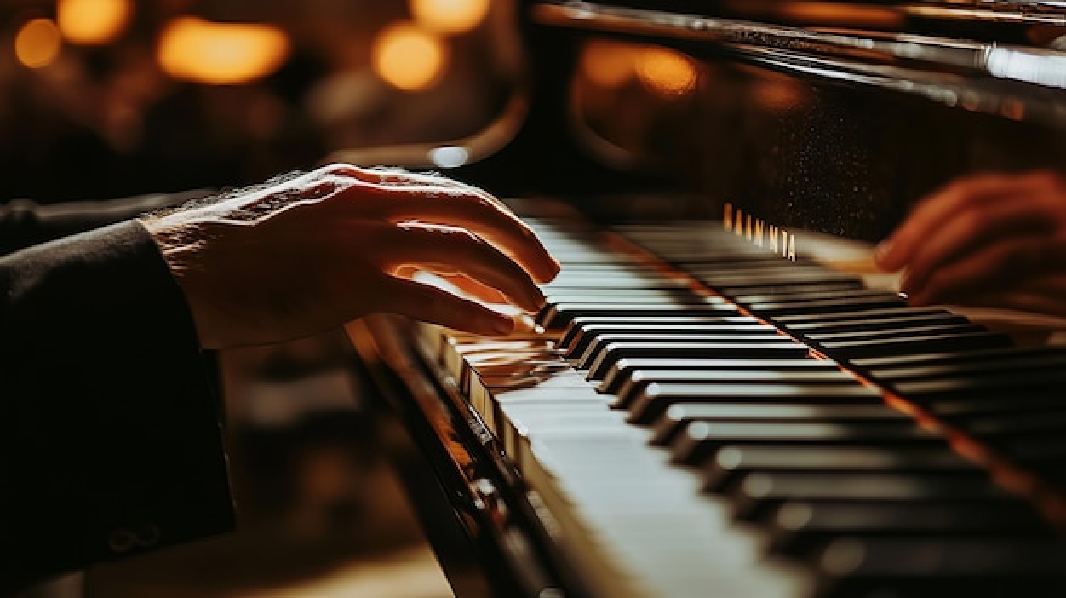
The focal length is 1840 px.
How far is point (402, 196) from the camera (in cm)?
72.4
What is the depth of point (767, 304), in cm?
74.2
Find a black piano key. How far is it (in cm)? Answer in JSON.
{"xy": [860, 489], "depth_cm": 55.2}
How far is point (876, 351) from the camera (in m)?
0.66
